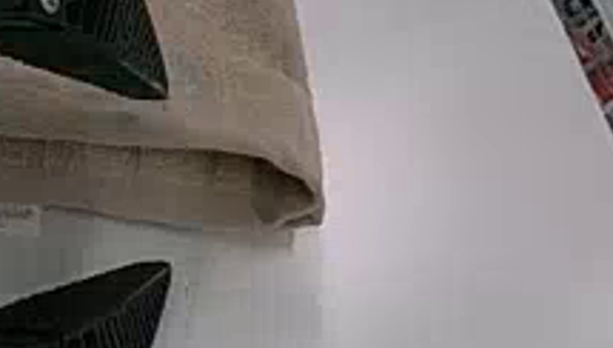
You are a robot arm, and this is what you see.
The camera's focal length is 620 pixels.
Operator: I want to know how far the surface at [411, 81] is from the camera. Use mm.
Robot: Close to 383 mm.
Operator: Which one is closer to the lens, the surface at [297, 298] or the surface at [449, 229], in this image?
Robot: The surface at [297, 298] is the nearer one.
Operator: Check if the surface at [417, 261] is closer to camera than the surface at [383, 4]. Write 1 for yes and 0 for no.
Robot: 1
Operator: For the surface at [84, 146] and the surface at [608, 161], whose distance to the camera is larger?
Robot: That's the surface at [608, 161].
